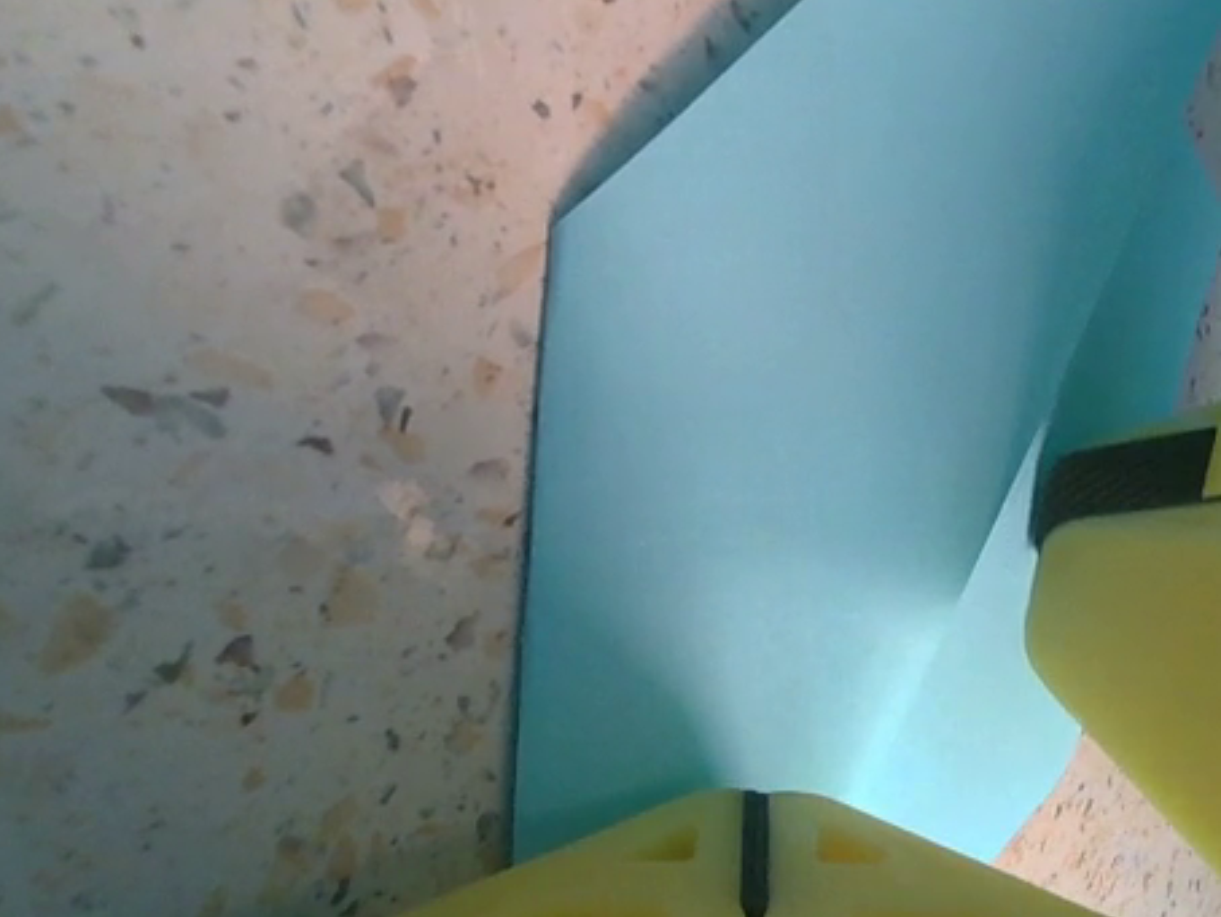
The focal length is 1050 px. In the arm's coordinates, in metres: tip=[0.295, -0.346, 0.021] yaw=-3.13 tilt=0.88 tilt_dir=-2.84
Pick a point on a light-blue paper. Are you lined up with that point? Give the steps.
Light-blue paper: pixel (937, 211)
Going straight down, the gripper lands at: (691, 808)
Error right in the image ≈ 0.035 m
Error up in the image ≈ 0.055 m
Image right, in the arm's axes = (cos(yaw), sin(yaw)) = (cos(-3.13), sin(-3.13)) = (-1.000, -0.012)
Image up, in the arm's axes = (-sin(yaw), cos(yaw)) = (0.012, -1.000)
Move = error right × image right + error up × image up = 0.035 × (-1.000, -0.012) + 0.055 × (0.012, -1.000) = (-0.034, -0.055) m
New position = tip + move = (0.295, -0.346) + (-0.034, -0.055) = (0.261, -0.401) m
Distance to move = √((-0.034)² + (-0.055)²) = 0.065 m
Lined up (within 0.02 m)? 0.065 ≥ 0.02, so no
